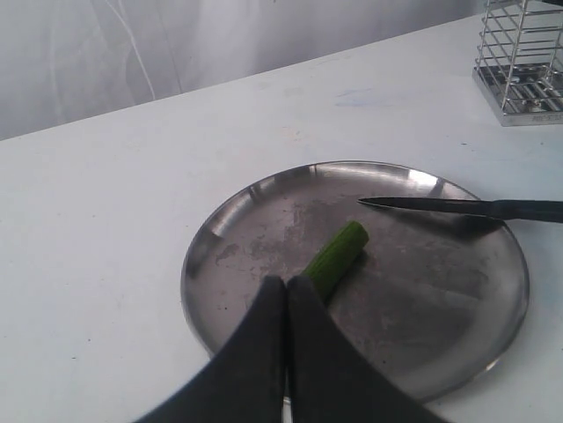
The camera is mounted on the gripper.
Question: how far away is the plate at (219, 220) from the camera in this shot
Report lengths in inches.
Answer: 15.2 inches

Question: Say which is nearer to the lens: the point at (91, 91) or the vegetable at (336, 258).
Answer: the vegetable at (336, 258)

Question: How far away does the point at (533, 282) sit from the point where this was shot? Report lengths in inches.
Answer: 12.0 inches

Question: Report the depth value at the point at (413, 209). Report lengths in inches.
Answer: 15.0 inches

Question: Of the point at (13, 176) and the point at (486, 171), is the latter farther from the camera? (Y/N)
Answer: N

